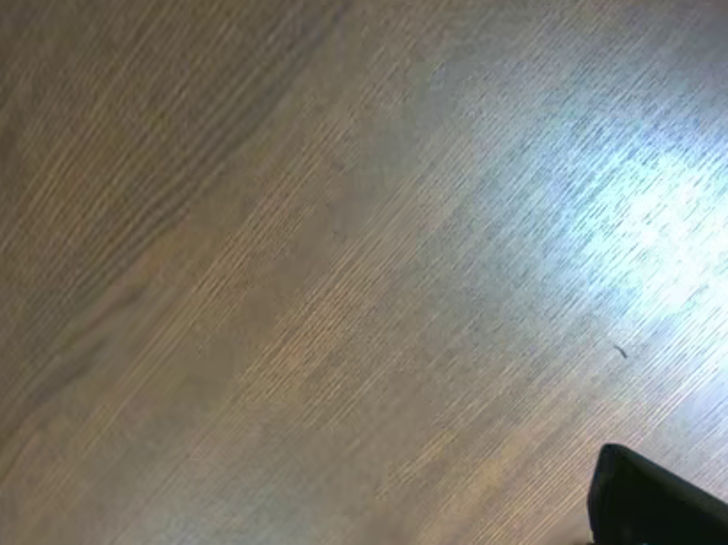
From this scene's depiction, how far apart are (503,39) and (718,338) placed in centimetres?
20.9

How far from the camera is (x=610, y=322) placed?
1.078ft

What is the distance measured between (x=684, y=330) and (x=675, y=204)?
74 mm

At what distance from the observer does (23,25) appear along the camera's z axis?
0.232 m

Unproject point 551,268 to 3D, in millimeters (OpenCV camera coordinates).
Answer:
(96, -2, 312)

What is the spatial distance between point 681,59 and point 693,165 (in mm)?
53

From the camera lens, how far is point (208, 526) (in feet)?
1.089

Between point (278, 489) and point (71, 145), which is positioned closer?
point (71, 145)

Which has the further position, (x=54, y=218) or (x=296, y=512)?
(x=296, y=512)

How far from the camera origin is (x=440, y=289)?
305 millimetres

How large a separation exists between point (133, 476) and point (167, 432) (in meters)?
0.036

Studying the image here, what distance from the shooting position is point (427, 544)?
0.361 meters

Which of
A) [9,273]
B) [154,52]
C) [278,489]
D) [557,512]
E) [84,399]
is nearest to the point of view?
[154,52]

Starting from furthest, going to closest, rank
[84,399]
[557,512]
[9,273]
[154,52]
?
[557,512] > [84,399] > [9,273] > [154,52]

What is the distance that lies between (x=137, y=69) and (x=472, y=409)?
249 millimetres

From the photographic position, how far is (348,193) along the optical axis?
0.281 m

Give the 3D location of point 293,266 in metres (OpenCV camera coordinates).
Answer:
(-0.036, -0.003, 0.288)

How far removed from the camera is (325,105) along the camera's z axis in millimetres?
265

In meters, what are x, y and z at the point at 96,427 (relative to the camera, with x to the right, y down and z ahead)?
(-0.146, 0.085, 0.300)

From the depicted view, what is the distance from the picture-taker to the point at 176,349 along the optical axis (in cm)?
29.2

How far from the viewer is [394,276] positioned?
11.76 inches

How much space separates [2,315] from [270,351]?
0.451 feet
